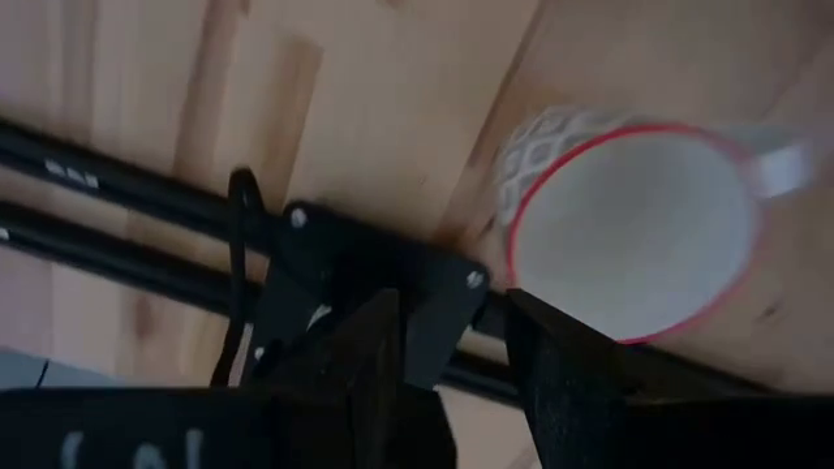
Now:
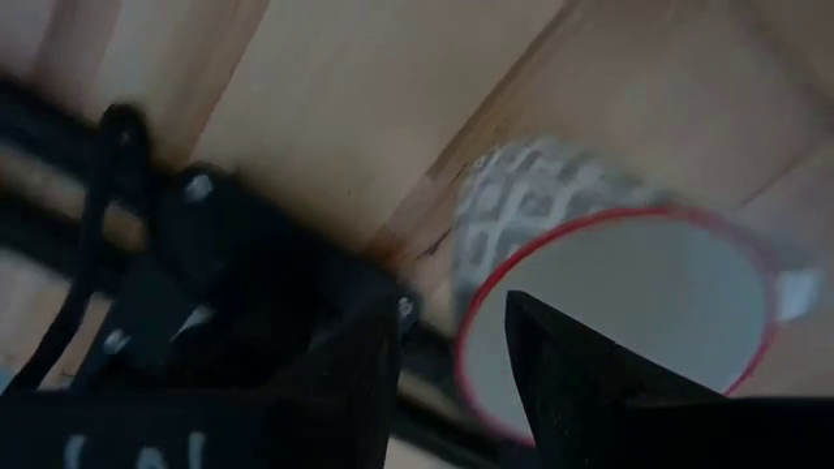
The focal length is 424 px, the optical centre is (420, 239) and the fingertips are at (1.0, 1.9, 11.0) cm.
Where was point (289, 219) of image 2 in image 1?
[369, 227]
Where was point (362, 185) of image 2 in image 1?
[420, 187]
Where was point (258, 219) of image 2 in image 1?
[346, 233]
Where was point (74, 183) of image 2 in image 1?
[222, 242]
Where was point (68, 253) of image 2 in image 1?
[225, 295]
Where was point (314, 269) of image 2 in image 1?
[397, 262]
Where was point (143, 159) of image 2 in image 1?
[260, 209]
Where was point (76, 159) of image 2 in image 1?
[218, 222]
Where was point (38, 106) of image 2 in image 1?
[184, 190]
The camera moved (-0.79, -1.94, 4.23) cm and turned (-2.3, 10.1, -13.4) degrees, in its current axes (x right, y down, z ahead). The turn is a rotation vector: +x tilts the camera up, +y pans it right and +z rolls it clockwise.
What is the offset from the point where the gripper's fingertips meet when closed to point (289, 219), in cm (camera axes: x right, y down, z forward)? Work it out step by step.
Same point in image 1: (369, 227)
Lens distortion: small
Corrected for the turn = (369, 227) rotated by (2.3, -10.1, 13.4) degrees = (298, 188)
Disparity in y = 188 - 219 = -31 px
Pixels from centre = 188 - 239 = -51 px
Depth = (focal length · move down - pixels from centre · move ahead) / disparity = (424 · (-1.94) - (-51) · 4.23) / (-31) = (-822.56 - (-215.73)) / (-31) = -606.83 / (-31) = 19.6 cm
Right of the camera = (x - centre x) · depth / focal length = (289 - 420) · 19.6 / 424 = -6.1 cm
Down from the camera = (y - centre y) · depth / focal length = (219 - 239) · 19.6 / 424 = -0.9 cm
From the fingertips = (right, down, depth) - fingertips = (-6.1, -0.9, 19.6) - (1.0, 1.9, 11.0) = (-7.1, -2.8, 8.6) cm
Would the fingertips close on that exact spot? no
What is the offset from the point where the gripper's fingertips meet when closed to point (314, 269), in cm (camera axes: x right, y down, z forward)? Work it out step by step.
Same point in image 1: (397, 262)
Lens distortion: small
Corrected for the turn = (397, 262) rotated by (2.3, -10.1, 13.4) degrees = (318, 230)
Disparity in y = 230 - 269 = -39 px
Pixels from centre = 230 - 239 = -9 px
Depth = (focal length · move down - pixels from centre · move ahead) / disparity = (424 · (-1.94) - (-9) · 4.23) / (-39) = (-822.56 - (-38.07)) / (-39) = -784.49 / (-39) = 20.1 cm
Right of the camera = (x - centre x) · depth / focal length = (314 - 420) · 20.1 / 424 = -5.0 cm
Down from the camera = (y - centre y) · depth / focal length = (269 - 239) · 20.1 / 424 = 1.4 cm
From the fingertips = (right, down, depth) - fingertips = (-5.0, 1.4, 20.1) - (1.0, 1.9, 11.0) = (-6.0, -0.5, 9.1) cm
Would the fingertips close on that exact spot? no
